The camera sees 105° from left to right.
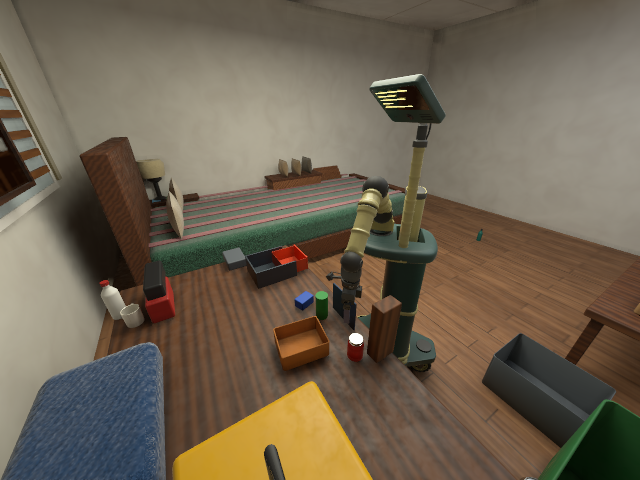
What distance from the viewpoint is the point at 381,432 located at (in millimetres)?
783

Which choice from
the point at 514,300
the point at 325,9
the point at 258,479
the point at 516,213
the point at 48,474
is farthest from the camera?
the point at 516,213

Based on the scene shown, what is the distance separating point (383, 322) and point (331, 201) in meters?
2.588

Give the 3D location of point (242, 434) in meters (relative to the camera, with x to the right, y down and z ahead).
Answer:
(-0.175, 0.439, 0.558)

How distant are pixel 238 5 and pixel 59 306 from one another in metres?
3.704

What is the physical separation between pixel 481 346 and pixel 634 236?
309.0 centimetres

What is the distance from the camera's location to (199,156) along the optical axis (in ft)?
11.417

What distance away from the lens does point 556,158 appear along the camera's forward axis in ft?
11.815

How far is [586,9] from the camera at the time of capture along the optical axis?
3036 millimetres

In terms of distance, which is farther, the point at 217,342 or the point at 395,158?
the point at 395,158

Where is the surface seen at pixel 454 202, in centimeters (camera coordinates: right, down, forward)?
(275.1, -76.7, 505.0)

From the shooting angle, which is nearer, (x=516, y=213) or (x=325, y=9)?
(x=325, y=9)

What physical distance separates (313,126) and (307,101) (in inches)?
14.97

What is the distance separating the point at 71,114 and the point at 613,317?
16.457 ft

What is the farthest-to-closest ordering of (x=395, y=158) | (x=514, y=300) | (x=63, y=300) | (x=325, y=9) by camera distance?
1. (x=395, y=158)
2. (x=325, y=9)
3. (x=514, y=300)
4. (x=63, y=300)

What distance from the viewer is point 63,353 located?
1.577 m

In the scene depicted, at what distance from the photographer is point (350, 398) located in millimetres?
877

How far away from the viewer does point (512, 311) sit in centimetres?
231.5

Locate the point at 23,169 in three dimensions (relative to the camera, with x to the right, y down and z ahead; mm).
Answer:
(-1655, -394, 1378)

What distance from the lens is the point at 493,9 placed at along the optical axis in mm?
3677

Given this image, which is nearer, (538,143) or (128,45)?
(128,45)

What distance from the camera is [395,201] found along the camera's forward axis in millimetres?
3467

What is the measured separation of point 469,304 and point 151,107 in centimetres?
421.5
